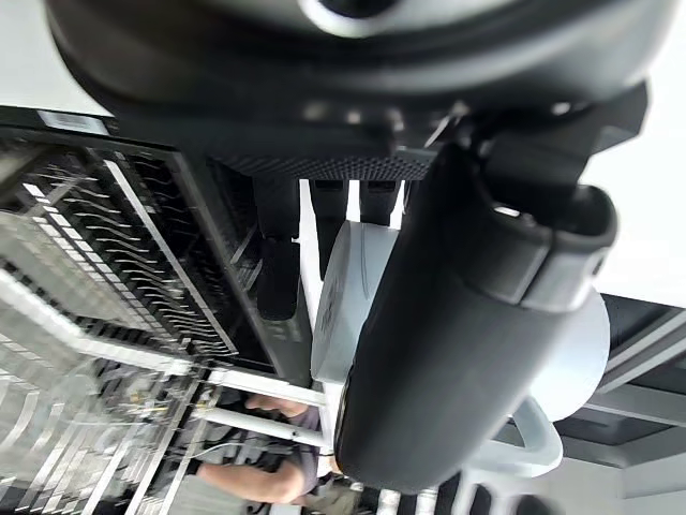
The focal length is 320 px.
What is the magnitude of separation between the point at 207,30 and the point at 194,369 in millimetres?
716

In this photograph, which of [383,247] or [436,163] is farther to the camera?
[383,247]

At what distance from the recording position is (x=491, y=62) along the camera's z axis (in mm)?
39

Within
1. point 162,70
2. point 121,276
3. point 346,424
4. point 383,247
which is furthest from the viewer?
point 121,276

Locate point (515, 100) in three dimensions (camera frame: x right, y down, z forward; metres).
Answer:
(0.022, -0.023, 0.044)

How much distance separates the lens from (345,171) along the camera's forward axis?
0.270ft

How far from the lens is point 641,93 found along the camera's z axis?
0.045m

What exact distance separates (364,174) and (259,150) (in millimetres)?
35

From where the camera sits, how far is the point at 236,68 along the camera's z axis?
41 millimetres

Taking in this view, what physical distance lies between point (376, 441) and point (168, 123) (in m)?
0.067

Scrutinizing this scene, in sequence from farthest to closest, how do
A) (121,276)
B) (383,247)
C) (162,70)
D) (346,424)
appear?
(121,276)
(383,247)
(346,424)
(162,70)

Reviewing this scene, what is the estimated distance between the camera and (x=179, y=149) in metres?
0.281

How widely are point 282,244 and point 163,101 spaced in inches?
3.55

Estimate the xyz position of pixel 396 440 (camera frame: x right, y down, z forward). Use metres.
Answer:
(0.007, 0.032, 0.060)

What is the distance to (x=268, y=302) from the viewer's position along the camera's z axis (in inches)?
5.33

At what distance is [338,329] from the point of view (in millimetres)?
109

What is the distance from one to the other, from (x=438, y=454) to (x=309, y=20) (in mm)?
71

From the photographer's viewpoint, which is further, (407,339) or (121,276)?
(121,276)

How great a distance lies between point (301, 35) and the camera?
38mm

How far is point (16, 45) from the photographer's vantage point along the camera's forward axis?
0.742 feet

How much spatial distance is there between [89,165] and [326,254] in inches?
12.20

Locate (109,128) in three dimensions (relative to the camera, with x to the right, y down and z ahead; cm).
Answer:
(-21.4, -12.4, 27.6)

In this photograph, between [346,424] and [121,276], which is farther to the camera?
[121,276]
